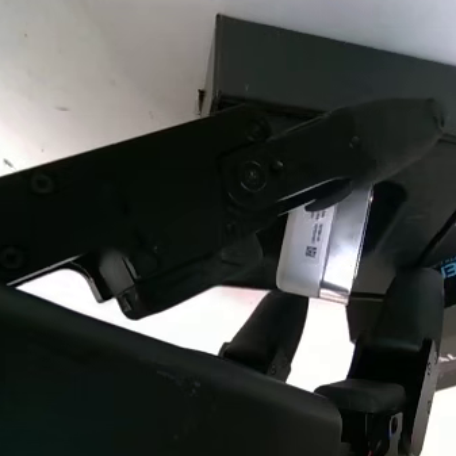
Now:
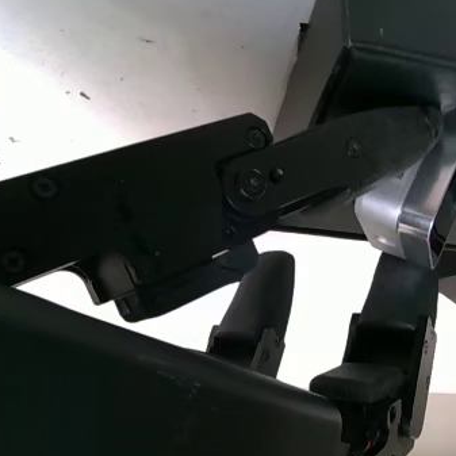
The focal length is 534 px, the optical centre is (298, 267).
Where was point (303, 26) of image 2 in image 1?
[201, 92]
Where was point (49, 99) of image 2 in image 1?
out of view
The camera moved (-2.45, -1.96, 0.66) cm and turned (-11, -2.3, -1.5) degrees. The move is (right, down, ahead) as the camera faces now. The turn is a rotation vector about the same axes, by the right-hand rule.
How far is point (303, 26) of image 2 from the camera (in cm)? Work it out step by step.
Match in image 1: (201, 92)
Lens distortion: small
Without the rotation = (201, 92) rotated by (11, 2.3, 1.5) degrees = (222, -32)
Parallax in x = 222 - 303 = -81 px
Pixels from centre = 222 - 298 = -76 px
Depth = (focal length * move right - pixels from centre * move ahead) / parallax = (534 * (-2.45) - (-76) * 0.66) / (-81) = (-1308.3 - (-50.16)) / (-81) = -1258.14 / (-81) = 15.5 cm
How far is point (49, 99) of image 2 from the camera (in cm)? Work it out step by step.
Match in image 1: out of view, so can't triangulate
Depth by eye ≈ 18.4 cm
